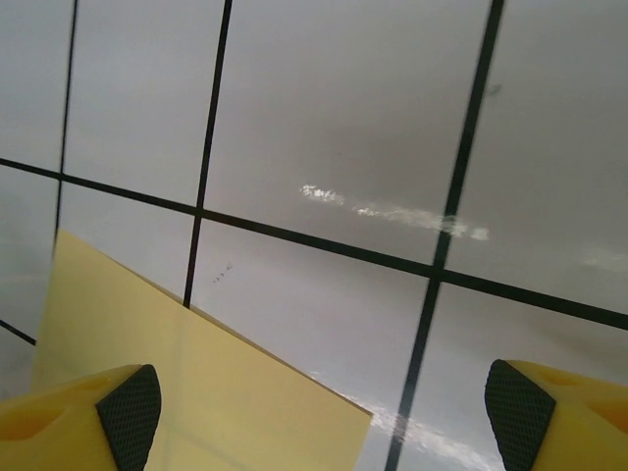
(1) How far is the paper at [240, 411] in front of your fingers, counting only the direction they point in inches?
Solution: Along the tool axis, the paper sits beyond the tool tip by 1.7 in.
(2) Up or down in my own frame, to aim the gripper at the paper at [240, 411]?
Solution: To aim directly at the paper at [240, 411], the end effector must shift, in its own frame, down.
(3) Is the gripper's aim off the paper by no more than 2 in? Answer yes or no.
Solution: No.
